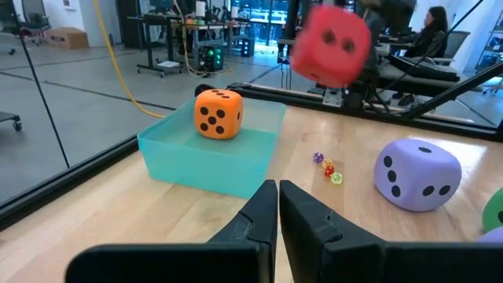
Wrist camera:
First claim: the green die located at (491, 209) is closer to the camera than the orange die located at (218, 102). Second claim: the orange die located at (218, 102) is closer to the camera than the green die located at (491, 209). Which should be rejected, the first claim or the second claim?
the second claim
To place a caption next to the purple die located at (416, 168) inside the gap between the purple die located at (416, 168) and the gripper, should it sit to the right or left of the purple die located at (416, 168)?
left
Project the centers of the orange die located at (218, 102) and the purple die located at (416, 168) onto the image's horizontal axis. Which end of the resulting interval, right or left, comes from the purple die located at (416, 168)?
right
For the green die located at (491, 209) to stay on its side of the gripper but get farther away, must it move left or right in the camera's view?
right
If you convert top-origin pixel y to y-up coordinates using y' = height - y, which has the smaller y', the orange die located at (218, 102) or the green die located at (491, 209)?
the green die
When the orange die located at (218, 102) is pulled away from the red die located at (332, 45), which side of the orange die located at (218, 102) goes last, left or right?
right
